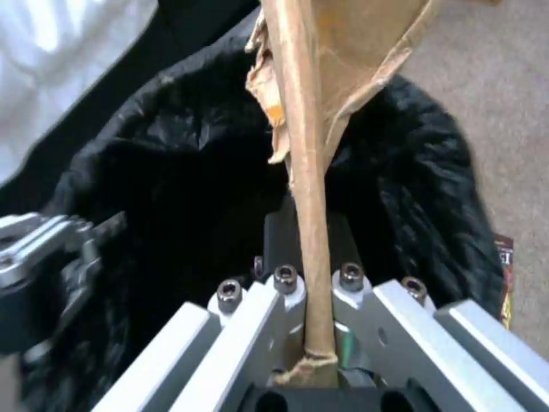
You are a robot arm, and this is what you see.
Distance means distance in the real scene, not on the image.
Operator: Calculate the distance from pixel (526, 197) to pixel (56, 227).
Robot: 665 mm
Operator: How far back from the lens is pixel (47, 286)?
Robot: 140 mm
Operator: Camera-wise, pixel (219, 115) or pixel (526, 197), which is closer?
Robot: Pixel (219, 115)
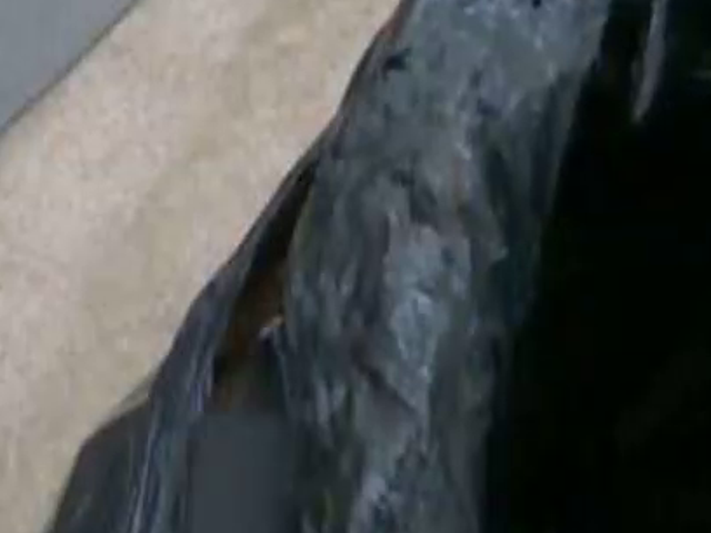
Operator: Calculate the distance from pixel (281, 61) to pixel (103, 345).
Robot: 254 mm
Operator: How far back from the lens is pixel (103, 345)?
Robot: 529 mm
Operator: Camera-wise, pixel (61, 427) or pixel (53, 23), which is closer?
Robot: Pixel (61, 427)
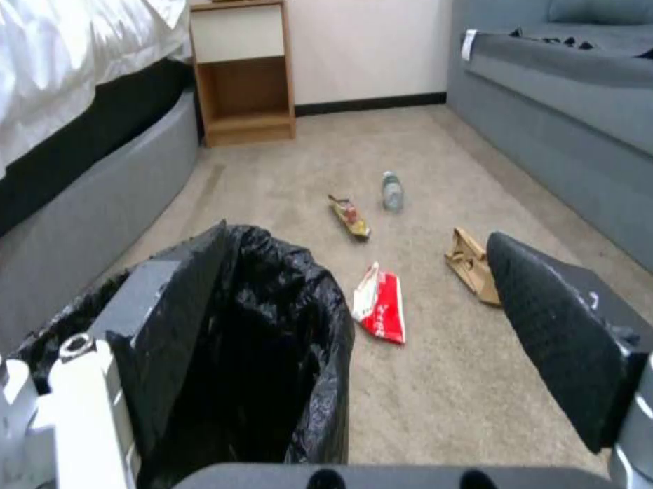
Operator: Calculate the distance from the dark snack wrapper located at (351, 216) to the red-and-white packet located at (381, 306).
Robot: 322 mm
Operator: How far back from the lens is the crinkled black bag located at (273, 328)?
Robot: 343 mm
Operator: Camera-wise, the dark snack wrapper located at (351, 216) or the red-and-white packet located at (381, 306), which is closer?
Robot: The red-and-white packet
